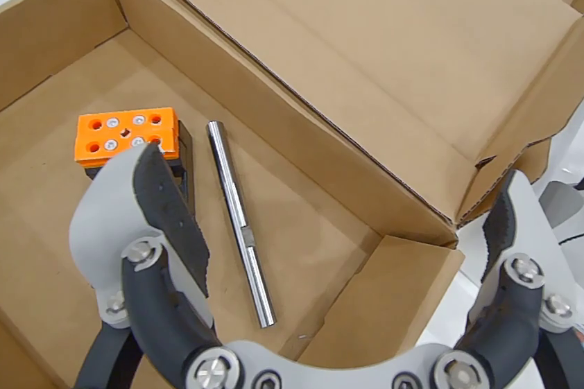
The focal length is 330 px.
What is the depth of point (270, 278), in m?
0.23
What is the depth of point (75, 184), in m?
0.23
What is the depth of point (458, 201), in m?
0.20
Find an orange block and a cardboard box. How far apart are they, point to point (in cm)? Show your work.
Orange block: at (105, 134), depth ≈ 19.9 cm
Cardboard box: at (379, 58), depth ≈ 25.5 cm
Offset across the image ≈ 18.6 cm
Depth offset = 25.5 - 19.9 = 5.6 cm
Straight-line distance = √(offset across the image² + depth offset²) = √(18.6² + 5.6²) = 19.4 cm
